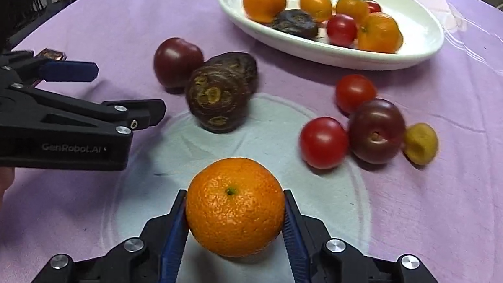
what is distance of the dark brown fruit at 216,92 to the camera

About 16 cm

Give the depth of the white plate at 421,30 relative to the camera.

About 22 cm

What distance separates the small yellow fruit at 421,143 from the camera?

About 13 cm

